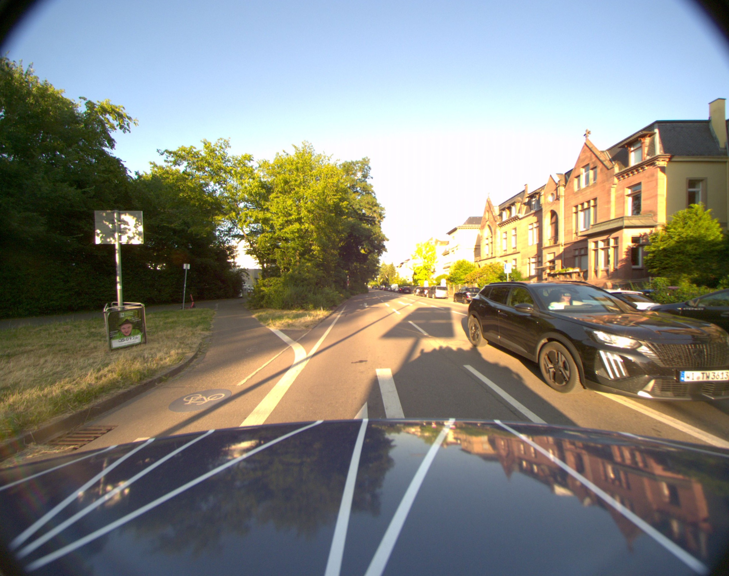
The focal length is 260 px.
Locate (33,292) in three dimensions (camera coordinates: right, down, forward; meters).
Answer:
(-15.87, 0.08, 12.24)

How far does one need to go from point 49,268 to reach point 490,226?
4607 cm

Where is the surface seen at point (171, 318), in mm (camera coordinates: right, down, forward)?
(-9468, 1336, 12483)

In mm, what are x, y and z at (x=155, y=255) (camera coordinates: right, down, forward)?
(-14385, -2433, 17516)

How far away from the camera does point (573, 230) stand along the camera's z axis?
24390mm

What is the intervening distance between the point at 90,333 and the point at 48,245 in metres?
8.84

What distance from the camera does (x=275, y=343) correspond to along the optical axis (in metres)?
7.86

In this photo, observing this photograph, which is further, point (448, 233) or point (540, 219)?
point (448, 233)

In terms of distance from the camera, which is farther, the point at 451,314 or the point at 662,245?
the point at 662,245

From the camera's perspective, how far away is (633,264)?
20855 mm

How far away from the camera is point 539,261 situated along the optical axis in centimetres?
2963

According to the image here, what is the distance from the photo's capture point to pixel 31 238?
12.0 meters

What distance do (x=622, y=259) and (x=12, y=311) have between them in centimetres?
3509

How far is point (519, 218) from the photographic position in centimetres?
3321

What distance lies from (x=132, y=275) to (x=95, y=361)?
52.3 feet

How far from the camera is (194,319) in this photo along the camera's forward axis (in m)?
11.9

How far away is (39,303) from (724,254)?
120 ft

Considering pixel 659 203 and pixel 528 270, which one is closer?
pixel 659 203

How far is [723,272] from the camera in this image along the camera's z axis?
1430cm

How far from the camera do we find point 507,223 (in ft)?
118

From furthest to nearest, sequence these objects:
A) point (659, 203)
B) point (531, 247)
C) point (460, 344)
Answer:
point (531, 247) > point (659, 203) > point (460, 344)

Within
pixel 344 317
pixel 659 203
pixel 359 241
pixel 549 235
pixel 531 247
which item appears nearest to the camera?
pixel 344 317

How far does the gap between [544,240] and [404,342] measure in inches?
1118
